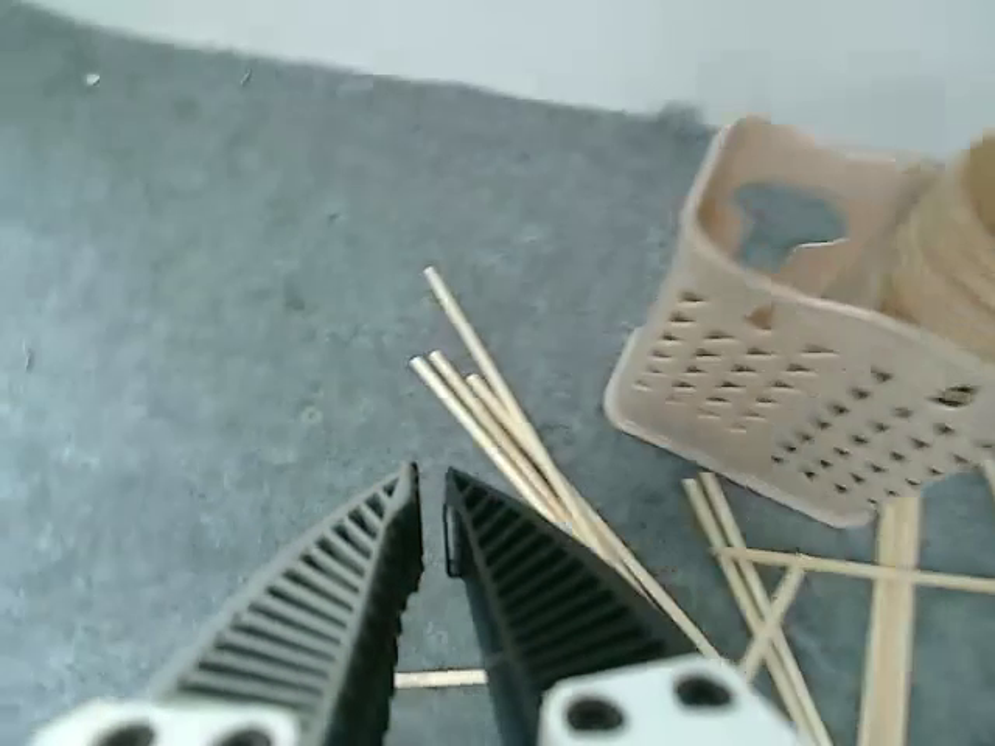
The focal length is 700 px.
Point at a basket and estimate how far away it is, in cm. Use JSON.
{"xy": [827, 404], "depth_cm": 28.7}
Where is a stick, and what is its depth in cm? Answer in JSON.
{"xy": [789, 586], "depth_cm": 34.1}
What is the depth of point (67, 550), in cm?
33.7
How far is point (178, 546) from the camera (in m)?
0.342
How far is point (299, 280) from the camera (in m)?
0.412
